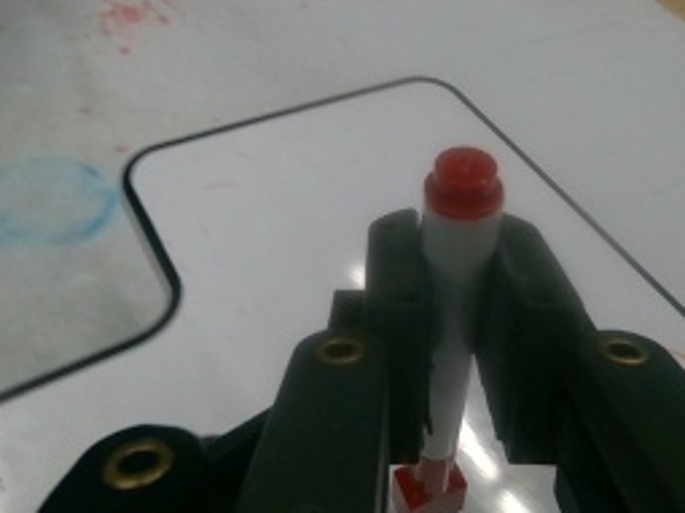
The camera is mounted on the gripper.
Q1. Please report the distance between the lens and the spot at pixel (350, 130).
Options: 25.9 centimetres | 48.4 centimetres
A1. 25.9 centimetres

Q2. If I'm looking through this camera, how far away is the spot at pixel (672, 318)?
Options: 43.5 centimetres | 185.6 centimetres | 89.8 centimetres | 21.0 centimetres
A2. 21.0 centimetres

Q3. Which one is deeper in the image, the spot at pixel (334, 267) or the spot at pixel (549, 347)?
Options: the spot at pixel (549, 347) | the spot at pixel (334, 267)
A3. the spot at pixel (334, 267)

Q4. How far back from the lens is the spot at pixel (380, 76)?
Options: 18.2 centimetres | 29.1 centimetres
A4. 29.1 centimetres

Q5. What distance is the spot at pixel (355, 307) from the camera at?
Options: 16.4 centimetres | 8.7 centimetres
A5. 8.7 centimetres

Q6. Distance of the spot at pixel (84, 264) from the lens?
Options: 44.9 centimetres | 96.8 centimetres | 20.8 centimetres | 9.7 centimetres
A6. 20.8 centimetres

